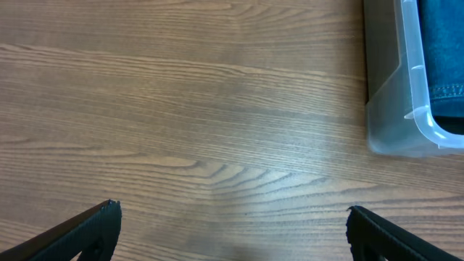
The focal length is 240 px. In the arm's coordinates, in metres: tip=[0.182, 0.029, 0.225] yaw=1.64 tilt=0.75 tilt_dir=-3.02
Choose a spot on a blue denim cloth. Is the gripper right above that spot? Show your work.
Blue denim cloth: at (442, 11)
Going straight down, the gripper lands at: (238, 205)
Error right in the image ≈ 0.207 m
Error up in the image ≈ 0.191 m
Image right, in the arm's axes = (cos(yaw), sin(yaw)) = (cos(1.64), sin(1.64)) = (-0.069, 0.998)
Image up, in the arm's axes = (-sin(yaw), cos(yaw)) = (-0.998, -0.069)
Move = error right × image right + error up × image up = 0.207 × (-0.069, 0.998) + 0.191 × (-0.998, -0.069) = (-0.205, 0.193) m
Target = tip + move = (0.182, 0.029) + (-0.205, 0.193) = (-0.023, 0.222) m
Distance to move = √((-0.205)² + 0.193²) = 0.282 m
Lined up (within 0.02 m)? 0.282 ≥ 0.02, so no
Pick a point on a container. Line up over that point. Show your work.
Container: at (404, 133)
Going straight down, the gripper lands at: (238, 205)
Error right in the image ≈ 0.178 m
Error up in the image ≈ 0.077 m
Image right, in the arm's axes = (cos(yaw), sin(yaw)) = (cos(1.64), sin(1.64)) = (-0.069, 0.998)
Image up, in the arm's axes = (-sin(yaw), cos(yaw)) = (-0.998, -0.069)
Move = error right × image right + error up × image up = 0.178 × (-0.069, 0.998) + 0.077 × (-0.998, -0.069) = (-0.089, 0.172) m
Target = tip + move = (0.182, 0.029) + (-0.089, 0.172) = (0.093, 0.201) m
Distance to move = √((-0.089)² + 0.172²) = 0.194 m
Already lined up (within 0.02 m)? 0.194 ≥ 0.02, so no
